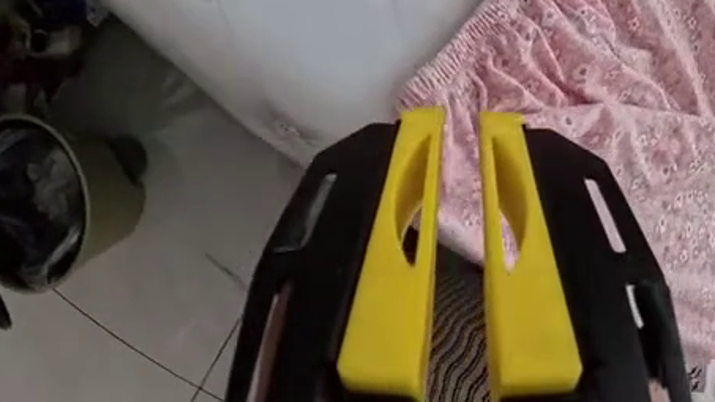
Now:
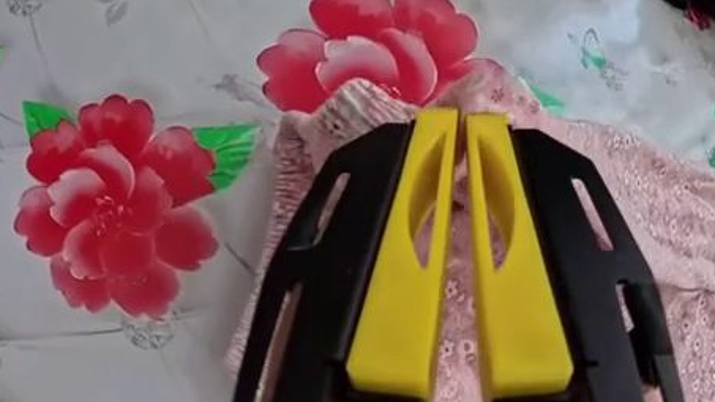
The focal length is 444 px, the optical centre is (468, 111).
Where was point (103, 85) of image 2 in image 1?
out of view
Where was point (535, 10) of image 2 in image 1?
out of view
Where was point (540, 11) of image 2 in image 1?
out of view
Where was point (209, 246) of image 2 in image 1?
out of view
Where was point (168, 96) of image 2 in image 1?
out of view
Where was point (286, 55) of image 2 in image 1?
out of view
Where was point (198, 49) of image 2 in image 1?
out of view
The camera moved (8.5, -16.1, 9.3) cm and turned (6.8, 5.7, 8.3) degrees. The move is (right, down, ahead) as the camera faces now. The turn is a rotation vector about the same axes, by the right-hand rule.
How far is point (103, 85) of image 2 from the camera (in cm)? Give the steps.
Match in image 1: out of view, so can't triangulate
Depth by eye ≈ 21.5 cm
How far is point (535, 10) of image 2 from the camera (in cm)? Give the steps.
Match in image 1: out of view, so can't triangulate
Depth by eye ≈ 40.7 cm
